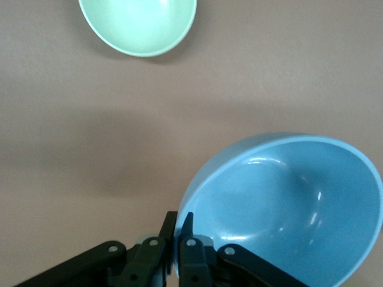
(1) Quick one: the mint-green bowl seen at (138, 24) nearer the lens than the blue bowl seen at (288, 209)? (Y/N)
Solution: N
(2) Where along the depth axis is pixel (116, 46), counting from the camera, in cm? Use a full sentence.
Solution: The distance between the lens and pixel (116, 46) is 27.7 centimetres.
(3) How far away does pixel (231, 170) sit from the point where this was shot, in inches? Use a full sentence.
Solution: The depth of pixel (231, 170) is 7.2 inches.
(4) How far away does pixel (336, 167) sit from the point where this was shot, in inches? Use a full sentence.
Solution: Along the camera's viewing axis, pixel (336, 167) is 6.1 inches out.
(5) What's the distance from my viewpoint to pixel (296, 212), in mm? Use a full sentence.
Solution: The estimated depth of pixel (296, 212) from the camera is 187 millimetres.
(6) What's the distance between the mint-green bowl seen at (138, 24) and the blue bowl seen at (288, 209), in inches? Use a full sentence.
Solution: From the mint-green bowl seen at (138, 24) to the blue bowl seen at (288, 209) it is 11.6 inches.
